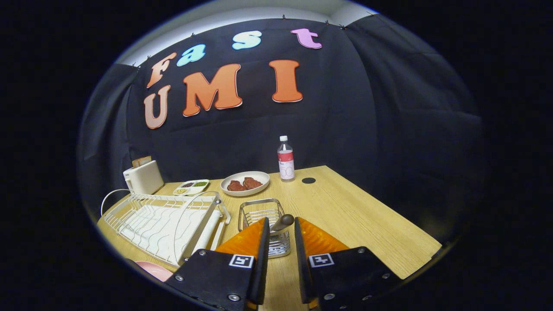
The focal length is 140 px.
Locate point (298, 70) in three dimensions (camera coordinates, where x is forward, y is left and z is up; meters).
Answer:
(0.587, -0.096, 0.545)

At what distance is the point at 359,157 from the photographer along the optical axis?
0.718m

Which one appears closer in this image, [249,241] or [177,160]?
[249,241]

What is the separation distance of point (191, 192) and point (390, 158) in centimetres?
96.5

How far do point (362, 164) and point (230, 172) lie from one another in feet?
2.437

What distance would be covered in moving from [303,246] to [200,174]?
771 millimetres

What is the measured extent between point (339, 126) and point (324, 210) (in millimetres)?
539

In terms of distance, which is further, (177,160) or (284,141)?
(177,160)

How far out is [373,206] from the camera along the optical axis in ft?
0.895

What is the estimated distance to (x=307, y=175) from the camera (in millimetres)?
564

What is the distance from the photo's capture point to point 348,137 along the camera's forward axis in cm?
68.7

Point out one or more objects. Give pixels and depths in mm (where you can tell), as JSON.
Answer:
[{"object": "water bottle", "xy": [285, 159]}, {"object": "toaster", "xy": [143, 177]}, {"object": "black disc", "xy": [309, 181], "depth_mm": 500}, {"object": "metal spoon", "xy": [284, 221]}, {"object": "white dish rack", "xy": [160, 223]}, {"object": "wire basket", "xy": [255, 214]}]

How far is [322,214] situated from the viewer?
0.962 feet

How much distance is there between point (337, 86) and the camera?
606mm

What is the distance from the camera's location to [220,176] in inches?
28.04

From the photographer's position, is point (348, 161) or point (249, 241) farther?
point (348, 161)

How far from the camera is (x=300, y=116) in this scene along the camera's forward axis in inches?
25.83

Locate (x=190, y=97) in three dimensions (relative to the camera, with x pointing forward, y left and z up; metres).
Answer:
(0.586, 0.496, 0.404)
